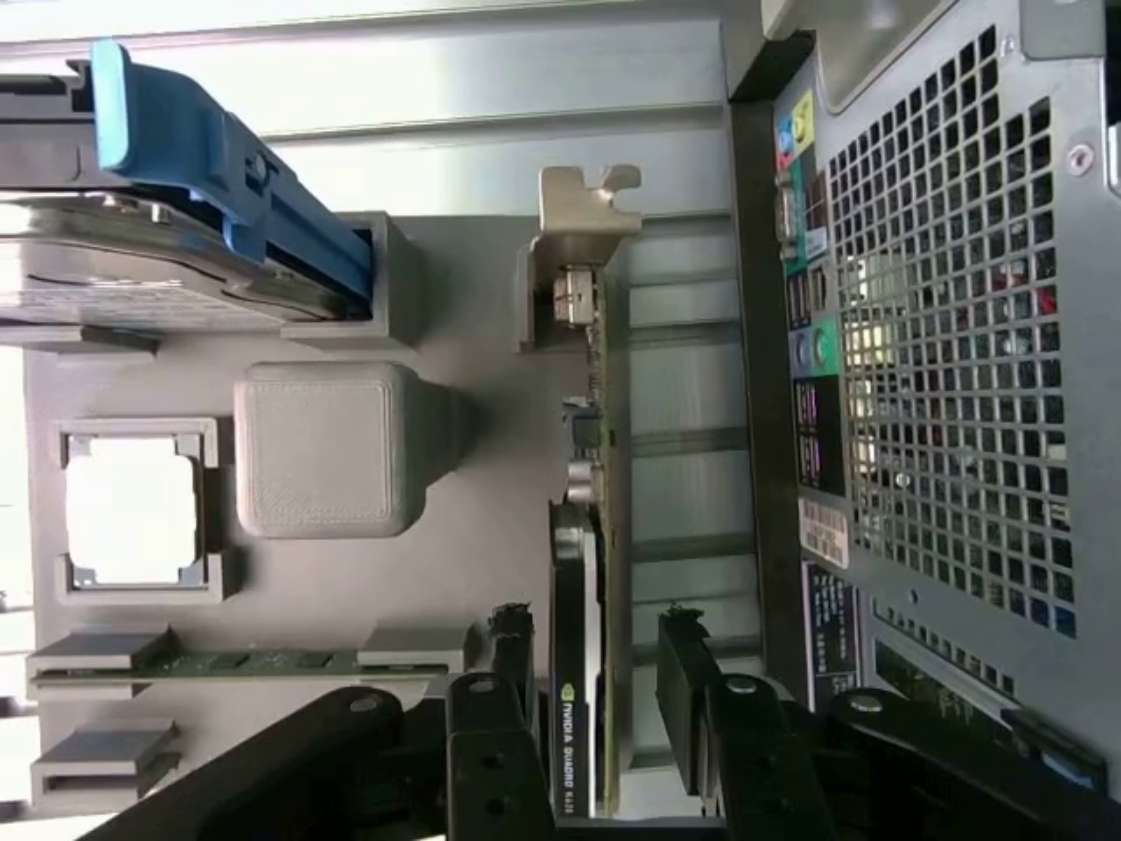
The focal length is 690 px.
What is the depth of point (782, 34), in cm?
19.7
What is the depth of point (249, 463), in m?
0.110
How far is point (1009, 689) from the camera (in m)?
0.135
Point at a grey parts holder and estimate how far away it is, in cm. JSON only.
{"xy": [344, 442], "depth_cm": 10.9}
